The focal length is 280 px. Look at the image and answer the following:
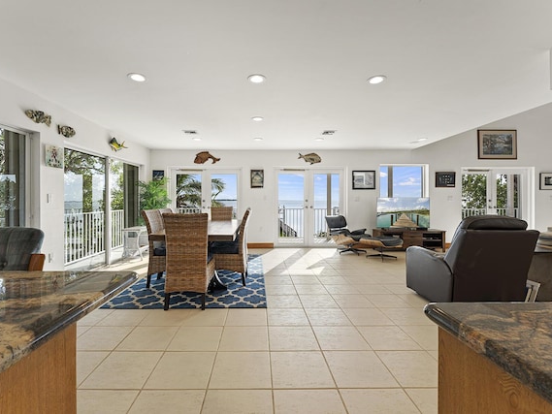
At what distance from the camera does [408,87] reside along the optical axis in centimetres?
303

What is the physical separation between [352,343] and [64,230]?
12.4 ft

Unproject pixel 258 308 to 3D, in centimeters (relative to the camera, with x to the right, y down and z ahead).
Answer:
(-18, 103, 286)

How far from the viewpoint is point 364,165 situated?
6565 mm

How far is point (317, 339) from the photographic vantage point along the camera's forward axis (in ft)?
7.39

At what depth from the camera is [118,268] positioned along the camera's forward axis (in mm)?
4393

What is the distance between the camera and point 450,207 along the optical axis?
6510mm

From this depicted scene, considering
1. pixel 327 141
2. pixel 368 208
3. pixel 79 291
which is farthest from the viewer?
pixel 368 208

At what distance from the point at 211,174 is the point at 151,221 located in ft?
10.00

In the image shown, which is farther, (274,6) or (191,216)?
(191,216)

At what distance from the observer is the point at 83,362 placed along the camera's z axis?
6.18 ft

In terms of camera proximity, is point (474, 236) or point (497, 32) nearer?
point (497, 32)

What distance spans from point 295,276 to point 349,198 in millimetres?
3111

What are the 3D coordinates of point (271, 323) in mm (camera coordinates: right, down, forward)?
(-47, 1044, 2530)

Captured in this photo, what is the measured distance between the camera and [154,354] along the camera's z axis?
1.99 meters

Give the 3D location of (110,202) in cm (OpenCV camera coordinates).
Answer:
(-287, -8, 475)

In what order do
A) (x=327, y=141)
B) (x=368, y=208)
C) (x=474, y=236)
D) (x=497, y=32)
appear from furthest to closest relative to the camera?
(x=368, y=208) > (x=327, y=141) > (x=474, y=236) > (x=497, y=32)

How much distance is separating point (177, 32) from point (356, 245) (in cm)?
476

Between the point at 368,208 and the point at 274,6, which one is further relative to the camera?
the point at 368,208

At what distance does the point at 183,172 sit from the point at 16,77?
3.89 metres

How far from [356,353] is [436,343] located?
0.67 meters

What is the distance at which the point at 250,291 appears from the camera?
133 inches

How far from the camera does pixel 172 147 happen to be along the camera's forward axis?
6.06 meters
